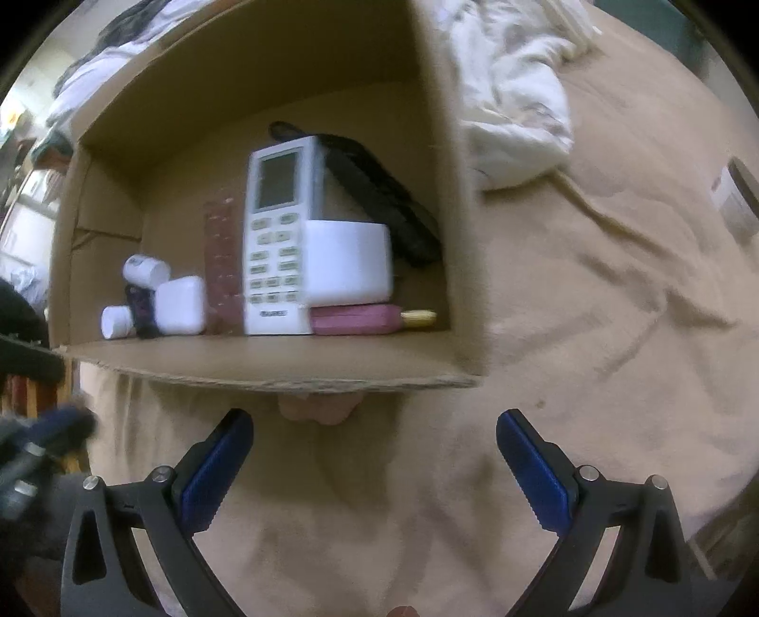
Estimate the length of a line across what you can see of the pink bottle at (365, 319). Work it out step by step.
Actual span ≈ 6.3 cm
Edge pixels: (310, 320), (435, 318)
Span in pixels = sqrt((435 - 310)^2 + (320 - 318)^2) = 125 px
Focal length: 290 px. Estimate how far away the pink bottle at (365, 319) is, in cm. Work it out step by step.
Distance = focal length * actual span / span in pixels = 290 * 6.3 / 125 = 14.6 cm
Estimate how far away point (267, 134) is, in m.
0.167
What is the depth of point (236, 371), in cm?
8.3
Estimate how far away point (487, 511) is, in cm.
11.9
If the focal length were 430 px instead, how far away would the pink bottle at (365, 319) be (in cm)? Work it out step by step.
Distance = focal length * actual span / span in pixels = 430 * 6.3 / 125 = 21.7 cm
